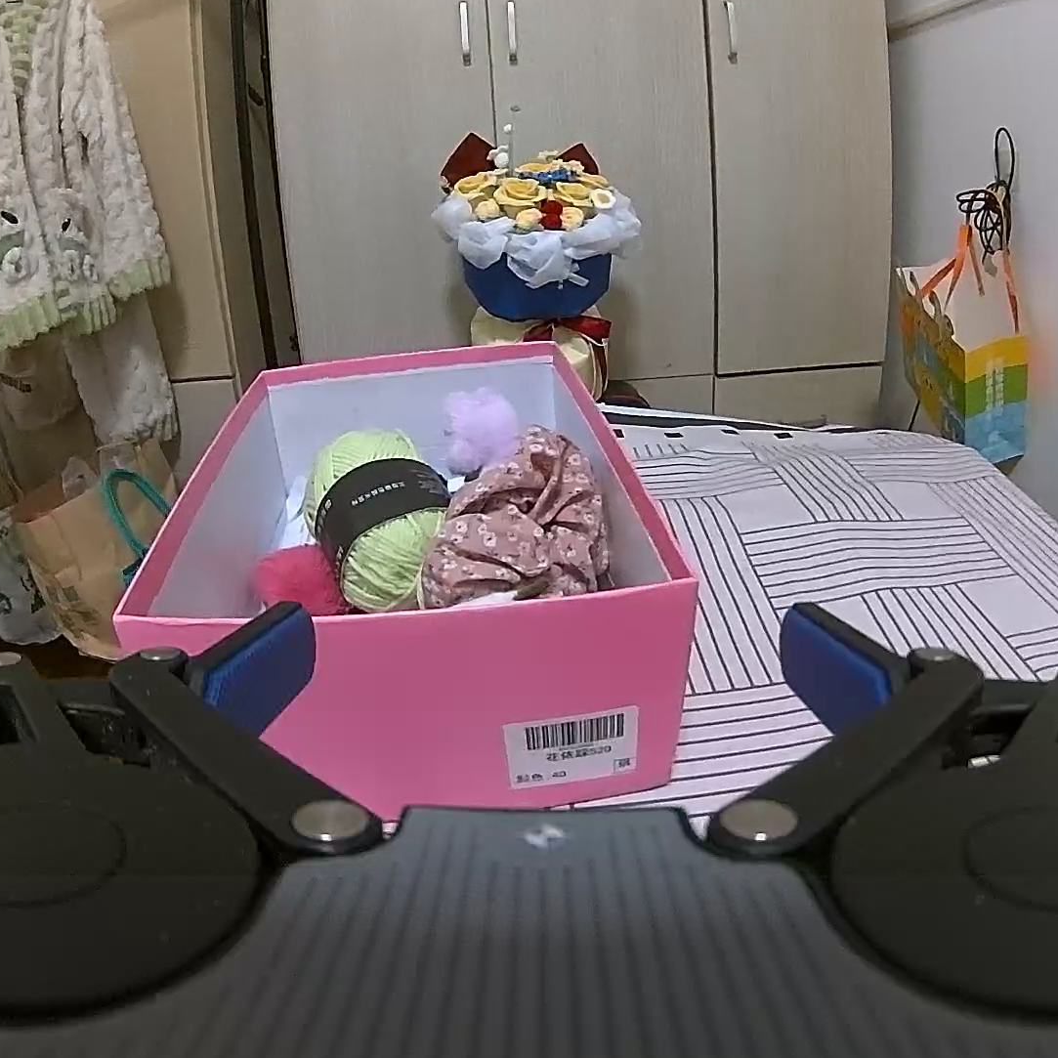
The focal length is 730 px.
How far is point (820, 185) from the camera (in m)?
1.13
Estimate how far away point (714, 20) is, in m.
1.02
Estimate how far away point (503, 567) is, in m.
0.33
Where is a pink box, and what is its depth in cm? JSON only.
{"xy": [414, 706], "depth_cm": 23.8}
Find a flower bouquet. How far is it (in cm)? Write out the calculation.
Location: (539, 230)
Endpoints: (436, 222), (634, 240)
Apparent size = sqrt((634 - 436)^2 + (240 - 222)^2) = 199 px
Real size ≈ 25.5 cm
Depth = focal length * real size / apparent size = 730 * 25.5 / 199 = 93.5 cm
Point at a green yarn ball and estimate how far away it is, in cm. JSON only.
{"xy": [382, 566], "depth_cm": 34.5}
